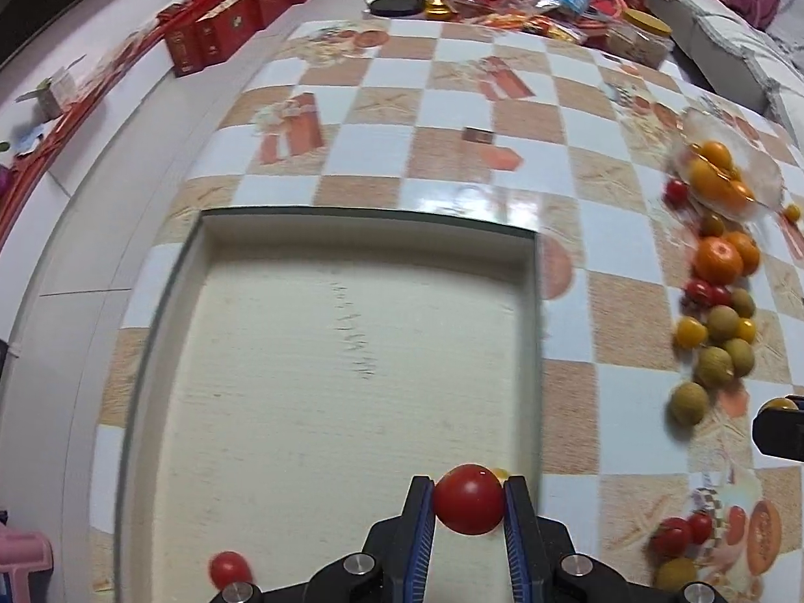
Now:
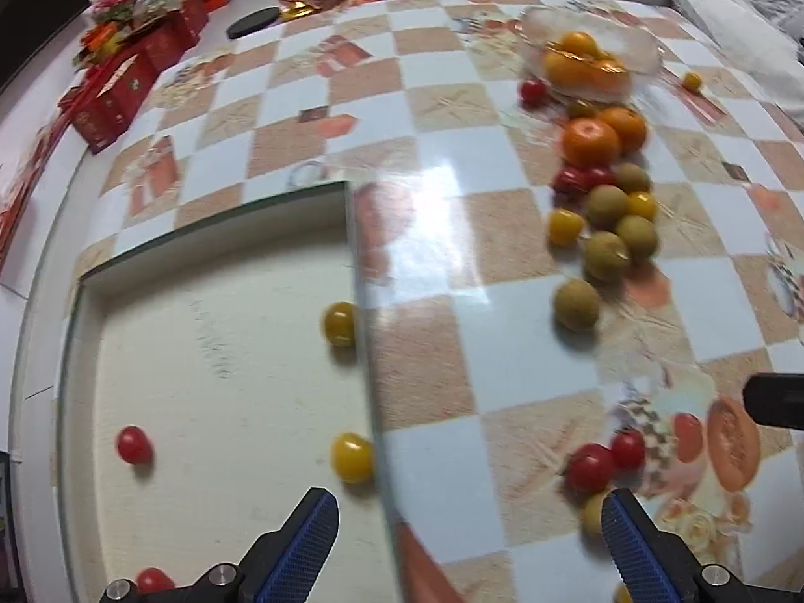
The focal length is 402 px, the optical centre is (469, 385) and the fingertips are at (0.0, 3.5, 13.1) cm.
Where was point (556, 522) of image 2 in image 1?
[634, 575]
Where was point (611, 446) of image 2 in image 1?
[689, 523]
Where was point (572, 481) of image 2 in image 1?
[659, 545]
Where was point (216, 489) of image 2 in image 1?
[335, 489]
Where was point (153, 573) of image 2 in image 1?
[233, 558]
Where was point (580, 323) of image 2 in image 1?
[689, 421]
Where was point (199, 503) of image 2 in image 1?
[310, 498]
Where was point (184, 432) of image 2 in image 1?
[303, 420]
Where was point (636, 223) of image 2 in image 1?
[741, 346]
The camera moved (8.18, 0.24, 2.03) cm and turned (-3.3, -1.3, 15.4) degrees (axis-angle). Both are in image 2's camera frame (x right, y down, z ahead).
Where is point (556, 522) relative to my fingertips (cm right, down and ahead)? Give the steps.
Same point in image 1: (634, 575)
Lens distortion: too large to triangulate
Estimated depth ~ 17.9 cm
Right of the camera ~ 4.1 cm
Down from the camera ~ 6.5 cm
From the fingertips = (right, down, depth) - fingertips = (4.1, 6.5, 17.9) - (0.0, 3.5, 13.1) = (4.1, 3.0, 4.8) cm
If I closed now, would that point be between the fingertips? no
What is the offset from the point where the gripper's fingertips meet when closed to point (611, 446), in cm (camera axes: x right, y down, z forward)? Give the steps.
Same point in image 1: (689, 523)
Lens distortion: too large to triangulate
Estimated depth ~ 17.8 cm
Right of the camera ~ 6.6 cm
Down from the camera ~ 2.9 cm
From the fingertips = (right, down, depth) - fingertips = (6.6, 2.9, 17.8) - (0.0, 3.5, 13.1) = (6.6, -0.6, 4.7) cm
If I closed now, would that point be between the fingertips? no
